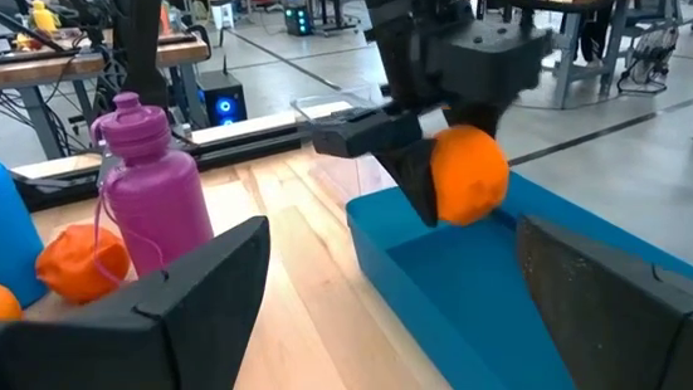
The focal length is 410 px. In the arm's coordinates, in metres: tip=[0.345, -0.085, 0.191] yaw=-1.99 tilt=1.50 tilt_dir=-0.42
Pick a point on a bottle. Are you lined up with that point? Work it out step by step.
Bottle: pixel (152, 194)
Spot straight below the gripper: below the image
Gap right in the image ≈ -0.176 m
Gap up in the image ≈ 0.183 m
Image right, in the arm's axes = (cos(yaw), sin(yaw)) = (cos(-1.99), sin(-1.99)) = (-0.407, -0.913)
Image up, in the arm's axes = (-sin(yaw), cos(yaw)) = (0.913, -0.407)
Move = gap right · image right + gap up · image up = -0.176 · (-0.407, -0.913) + 0.183 · (0.913, -0.407) = (0.239, 0.086) m
New position = tip + move = (0.345, -0.085) + (0.239, 0.086) = (0.584, 0.001) m
Distance to move = √(0.239² + 0.086²) = 0.254 m
Lined up (within 0.02 m)? 0.254 ≥ 0.02, so no
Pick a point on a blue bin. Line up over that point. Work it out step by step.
Blue bin: pixel (443, 271)
Spot straight below the gripper: below the image
Gap right in the image ≈ 0.057 m
Gap up in the image ≈ 0.225 m
Image right, in the arm's axes = (cos(yaw), sin(yaw)) = (cos(-1.99), sin(-1.99)) = (-0.407, -0.913)
Image up, in the arm's axes = (-sin(yaw), cos(yaw)) = (0.913, -0.407)
Move = gap right · image right + gap up · image up = 0.057 · (-0.407, -0.913) + 0.225 · (0.913, -0.407) = (0.182, -0.144) m
New position = tip + move = (0.345, -0.085) + (0.182, -0.144) = (0.527, -0.229) m
Distance to move = √(0.182² + (-0.144)²) = 0.232 m
Lined up already (within 0.02 m)? 0.232 ≥ 0.02, so no
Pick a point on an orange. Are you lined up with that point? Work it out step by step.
Orange: pixel (468, 159)
Spot straight below the gripper: below the image
Gap right in the image ≈ 0.065 m
Gap up in the image ≈ 0.179 m
Image right, in the arm's axes = (cos(yaw), sin(yaw)) = (cos(-1.99), sin(-1.99)) = (-0.407, -0.913)
Image up, in the arm's axes = (-sin(yaw), cos(yaw)) = (0.913, -0.407)
Move = gap right · image right + gap up · image up = 0.065 · (-0.407, -0.913) + 0.179 · (0.913, -0.407) = (0.137, -0.132) m
New position = tip + move = (0.345, -0.085) + (0.137, -0.132) = (0.482, -0.217) m
Distance to move = √(0.137² + (-0.132)²) = 0.190 m
Lined up (within 0.02 m)? 0.190 ≥ 0.02, so no
